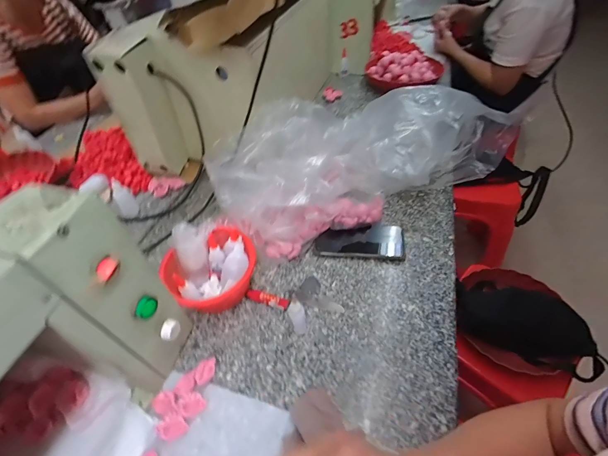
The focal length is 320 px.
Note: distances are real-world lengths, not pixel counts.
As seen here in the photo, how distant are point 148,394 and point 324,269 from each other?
0.320 meters

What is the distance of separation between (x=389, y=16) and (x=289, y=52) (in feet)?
1.941

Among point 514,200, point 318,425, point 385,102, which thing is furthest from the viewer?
point 514,200

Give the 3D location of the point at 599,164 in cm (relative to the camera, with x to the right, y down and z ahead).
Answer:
(97.1, -20.9, 103.9)

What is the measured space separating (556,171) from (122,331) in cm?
129.3

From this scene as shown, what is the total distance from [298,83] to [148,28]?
78.5cm

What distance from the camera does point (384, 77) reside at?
1.011m

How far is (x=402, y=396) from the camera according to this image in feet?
1.367

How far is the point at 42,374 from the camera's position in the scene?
1.353ft

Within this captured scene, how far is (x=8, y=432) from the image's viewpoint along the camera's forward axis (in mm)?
391

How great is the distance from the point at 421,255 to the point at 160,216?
0.544m

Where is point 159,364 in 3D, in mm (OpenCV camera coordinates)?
(-200, 189, 437)

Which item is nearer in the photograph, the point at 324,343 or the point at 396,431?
the point at 396,431

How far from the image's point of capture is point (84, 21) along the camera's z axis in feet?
3.677

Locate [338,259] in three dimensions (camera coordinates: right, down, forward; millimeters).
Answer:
(63, 57, 575)

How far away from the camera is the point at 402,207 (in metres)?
0.656

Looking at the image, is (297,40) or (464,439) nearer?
(464,439)

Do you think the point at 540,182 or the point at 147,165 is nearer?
the point at 147,165

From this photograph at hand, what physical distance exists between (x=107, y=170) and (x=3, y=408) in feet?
1.729

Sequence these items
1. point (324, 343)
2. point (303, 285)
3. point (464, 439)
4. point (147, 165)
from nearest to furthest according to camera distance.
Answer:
point (464, 439)
point (324, 343)
point (303, 285)
point (147, 165)

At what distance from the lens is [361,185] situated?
0.637 m

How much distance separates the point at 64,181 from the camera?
833 mm

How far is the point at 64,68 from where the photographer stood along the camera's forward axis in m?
1.109
